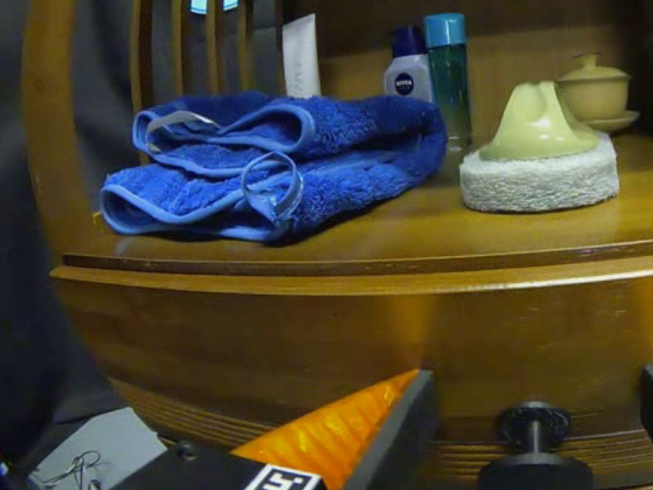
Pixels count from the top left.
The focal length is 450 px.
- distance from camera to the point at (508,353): 5 inches
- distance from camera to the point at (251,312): 6 inches
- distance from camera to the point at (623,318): 4 inches
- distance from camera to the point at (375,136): 10 inches
